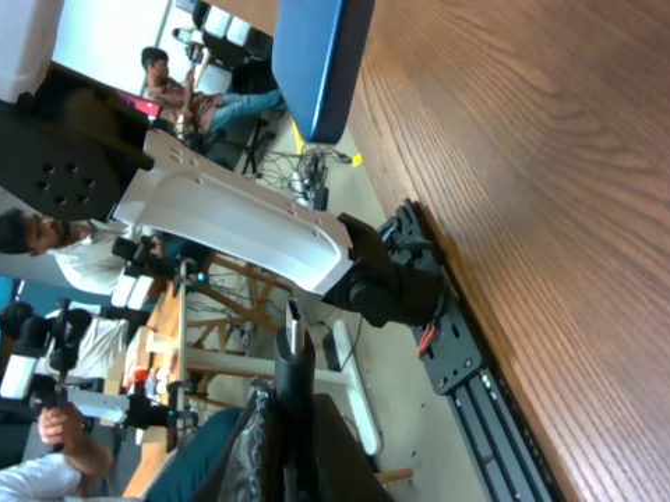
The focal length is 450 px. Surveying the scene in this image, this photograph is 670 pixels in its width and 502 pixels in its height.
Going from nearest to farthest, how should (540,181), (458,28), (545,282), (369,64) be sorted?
(545,282) → (540,181) → (458,28) → (369,64)

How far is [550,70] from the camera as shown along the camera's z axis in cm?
48.2

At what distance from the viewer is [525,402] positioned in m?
0.41

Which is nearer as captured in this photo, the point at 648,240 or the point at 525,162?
the point at 648,240

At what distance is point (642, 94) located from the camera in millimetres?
394

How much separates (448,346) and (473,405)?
6.1 cm

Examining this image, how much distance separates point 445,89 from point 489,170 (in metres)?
0.17

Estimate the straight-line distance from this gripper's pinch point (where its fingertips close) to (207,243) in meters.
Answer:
0.28

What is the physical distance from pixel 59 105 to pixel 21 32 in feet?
0.16

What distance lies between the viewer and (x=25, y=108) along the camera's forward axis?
0.25 metres

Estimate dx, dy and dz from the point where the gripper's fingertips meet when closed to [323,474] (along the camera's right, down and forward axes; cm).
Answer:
(0.5, -0.4, -3.3)

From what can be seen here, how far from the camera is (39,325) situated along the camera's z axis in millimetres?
1089

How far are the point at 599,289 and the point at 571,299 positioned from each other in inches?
0.97

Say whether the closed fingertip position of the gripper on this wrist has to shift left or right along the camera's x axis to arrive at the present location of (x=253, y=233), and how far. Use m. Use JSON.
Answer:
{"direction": "left", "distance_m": 0.060}

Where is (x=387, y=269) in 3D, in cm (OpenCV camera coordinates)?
(4.8, 1.7, 42.5)

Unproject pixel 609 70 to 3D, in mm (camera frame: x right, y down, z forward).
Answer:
(249, -165, 425)

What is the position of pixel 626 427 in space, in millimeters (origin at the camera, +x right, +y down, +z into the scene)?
(211, 129, 342)

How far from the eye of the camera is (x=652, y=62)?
39.4cm

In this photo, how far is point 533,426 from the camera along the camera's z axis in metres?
0.40

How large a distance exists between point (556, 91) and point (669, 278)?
0.22 metres

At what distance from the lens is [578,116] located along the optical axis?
441 millimetres

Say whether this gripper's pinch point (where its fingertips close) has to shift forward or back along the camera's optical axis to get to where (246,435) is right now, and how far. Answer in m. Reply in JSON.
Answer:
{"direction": "back", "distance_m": 0.024}

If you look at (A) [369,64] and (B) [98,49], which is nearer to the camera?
(A) [369,64]

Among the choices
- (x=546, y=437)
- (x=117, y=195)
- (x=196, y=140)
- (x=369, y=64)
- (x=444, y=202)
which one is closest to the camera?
(x=117, y=195)

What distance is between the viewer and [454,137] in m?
0.59

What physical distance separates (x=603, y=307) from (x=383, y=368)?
62.53 inches

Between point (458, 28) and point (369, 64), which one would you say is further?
point (369, 64)
